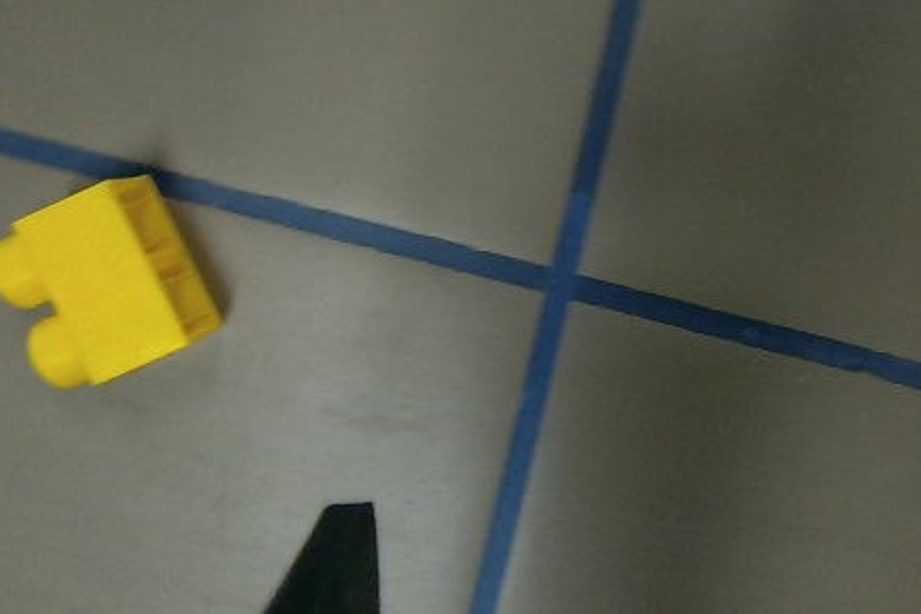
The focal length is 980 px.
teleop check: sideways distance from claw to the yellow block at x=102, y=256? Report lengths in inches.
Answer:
It comes to 7.7 inches left.
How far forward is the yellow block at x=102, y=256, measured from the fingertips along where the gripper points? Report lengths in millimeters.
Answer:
About 192 millimeters along the axis.
